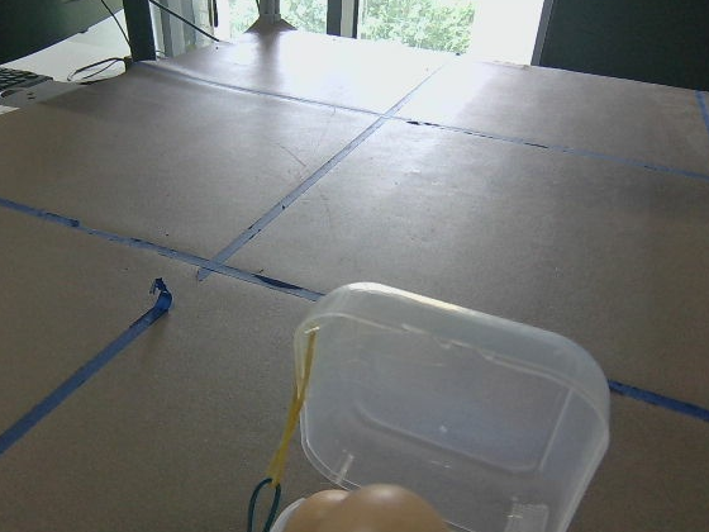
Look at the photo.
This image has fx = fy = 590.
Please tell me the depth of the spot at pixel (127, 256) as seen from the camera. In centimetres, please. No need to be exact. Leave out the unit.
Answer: 46
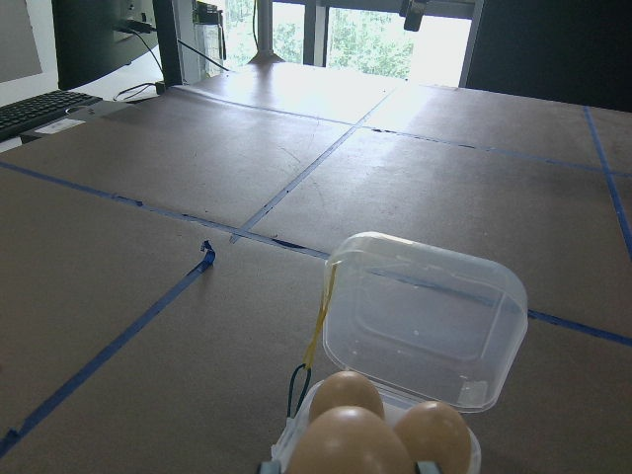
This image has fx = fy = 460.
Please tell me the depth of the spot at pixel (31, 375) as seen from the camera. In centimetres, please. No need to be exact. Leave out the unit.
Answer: 32
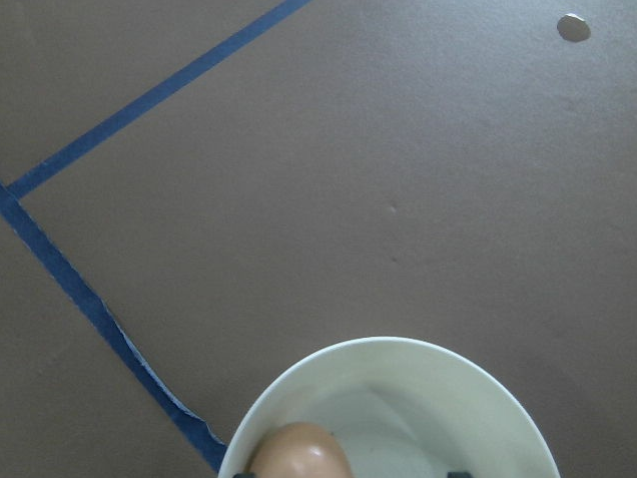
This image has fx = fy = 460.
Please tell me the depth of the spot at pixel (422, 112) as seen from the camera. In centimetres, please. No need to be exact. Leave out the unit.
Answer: 27
